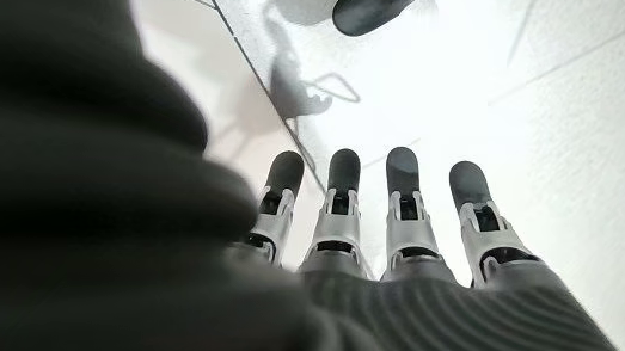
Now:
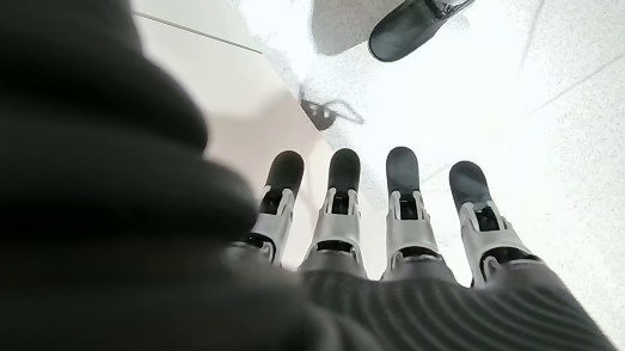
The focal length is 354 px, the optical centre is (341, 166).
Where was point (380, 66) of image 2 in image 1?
[344, 39]
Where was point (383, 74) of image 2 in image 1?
[344, 49]
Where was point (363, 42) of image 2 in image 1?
[327, 13]
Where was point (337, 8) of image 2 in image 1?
out of view
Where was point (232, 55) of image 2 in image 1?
[175, 4]
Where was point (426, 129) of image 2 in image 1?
[382, 110]
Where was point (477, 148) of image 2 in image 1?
[430, 134]
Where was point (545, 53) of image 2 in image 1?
[506, 45]
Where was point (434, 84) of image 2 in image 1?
[395, 64]
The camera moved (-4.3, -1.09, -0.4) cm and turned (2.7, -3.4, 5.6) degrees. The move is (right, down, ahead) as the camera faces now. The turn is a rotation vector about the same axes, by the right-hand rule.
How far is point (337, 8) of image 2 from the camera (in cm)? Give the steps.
Same point in image 1: out of view, so can't triangulate
Estimated depth ≈ 53.3 cm
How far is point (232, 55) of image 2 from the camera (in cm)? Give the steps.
Same point in image 1: (175, 4)
Lens distortion: small
Corrected for the turn = (175, 4) rotated by (-2.7, 3.4, -5.6) degrees = (189, 43)
Parallax in x = 189 - 232 = -43 px
Pixels from centre = 189 - 341 = -152 px
Depth = (focal length × move right - pixels from centre × move ahead) / parallax = (354 × (-4.3) - (-152) × (-0.4)) / (-43) = (-1522.2 - 60.8) / (-43) = -1583 / (-43) = 36.8 cm
